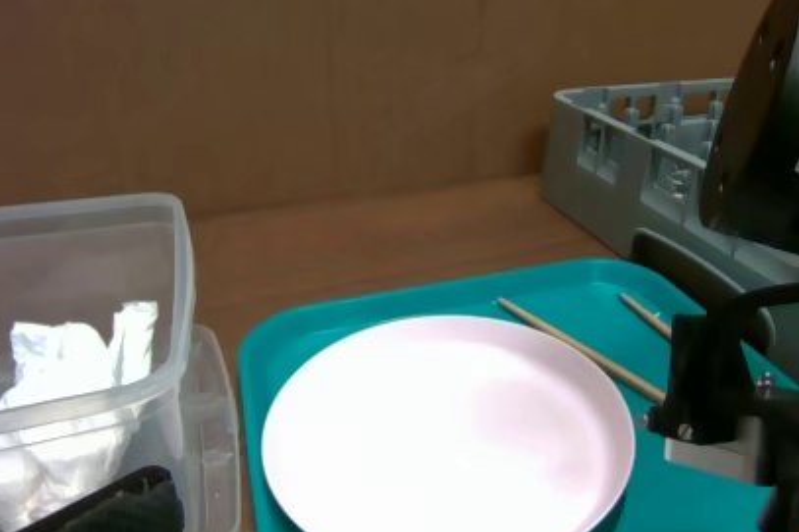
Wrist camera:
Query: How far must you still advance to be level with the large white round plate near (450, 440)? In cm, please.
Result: 19.5
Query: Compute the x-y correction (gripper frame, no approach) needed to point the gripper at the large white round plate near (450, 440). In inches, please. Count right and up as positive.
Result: -0.8, -6.1
